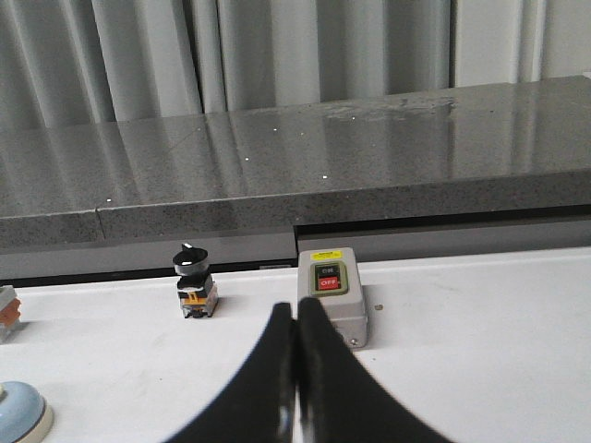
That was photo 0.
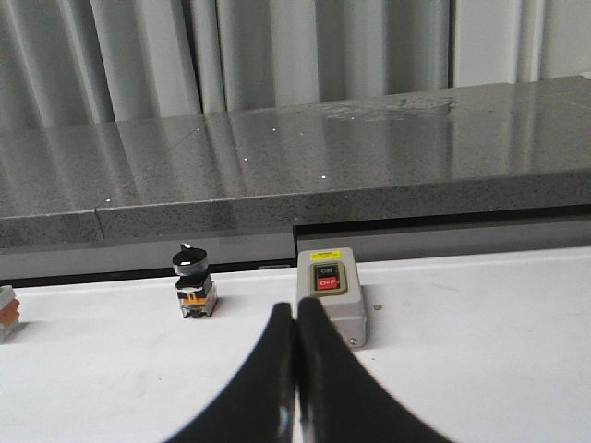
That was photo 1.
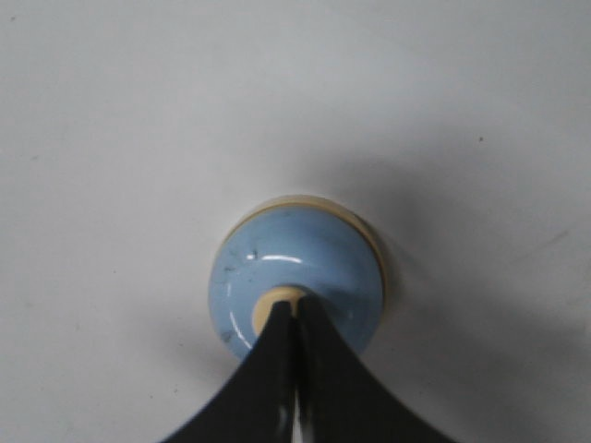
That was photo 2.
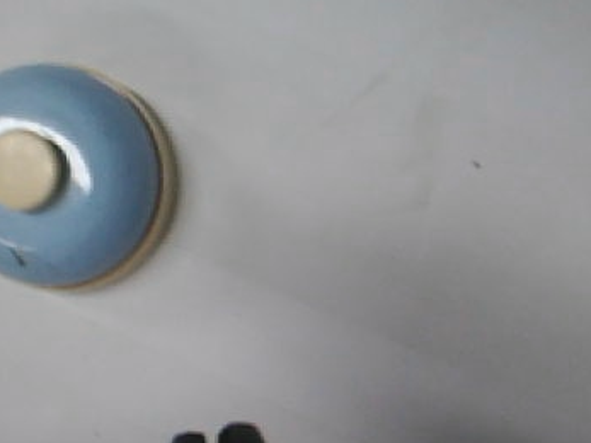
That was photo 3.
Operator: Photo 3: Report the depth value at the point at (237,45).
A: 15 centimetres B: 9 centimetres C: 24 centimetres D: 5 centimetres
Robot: C
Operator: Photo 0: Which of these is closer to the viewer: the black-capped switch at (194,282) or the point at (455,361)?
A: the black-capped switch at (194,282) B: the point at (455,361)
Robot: B
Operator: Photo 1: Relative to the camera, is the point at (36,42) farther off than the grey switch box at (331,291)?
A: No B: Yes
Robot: B
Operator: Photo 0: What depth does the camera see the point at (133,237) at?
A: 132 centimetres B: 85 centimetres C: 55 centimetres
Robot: C
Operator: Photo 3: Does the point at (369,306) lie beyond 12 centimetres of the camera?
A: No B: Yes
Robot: B
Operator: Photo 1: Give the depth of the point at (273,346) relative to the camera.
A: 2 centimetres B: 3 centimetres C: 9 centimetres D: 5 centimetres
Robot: C
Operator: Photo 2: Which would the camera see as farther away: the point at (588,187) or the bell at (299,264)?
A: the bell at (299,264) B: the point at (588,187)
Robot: B
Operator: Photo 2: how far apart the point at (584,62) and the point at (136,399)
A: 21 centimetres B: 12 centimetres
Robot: A
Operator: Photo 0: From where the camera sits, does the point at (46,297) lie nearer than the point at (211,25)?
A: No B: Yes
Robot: B
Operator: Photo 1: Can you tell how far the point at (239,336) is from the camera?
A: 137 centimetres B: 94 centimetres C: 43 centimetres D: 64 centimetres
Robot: C
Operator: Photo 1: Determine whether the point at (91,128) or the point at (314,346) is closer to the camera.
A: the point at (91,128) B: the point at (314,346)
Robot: B
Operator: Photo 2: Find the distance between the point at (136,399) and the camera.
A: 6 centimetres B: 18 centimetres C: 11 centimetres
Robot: B
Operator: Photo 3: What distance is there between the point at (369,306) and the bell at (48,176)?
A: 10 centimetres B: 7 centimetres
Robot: A
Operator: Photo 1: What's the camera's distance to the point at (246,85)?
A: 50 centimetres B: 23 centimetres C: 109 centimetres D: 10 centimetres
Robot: C
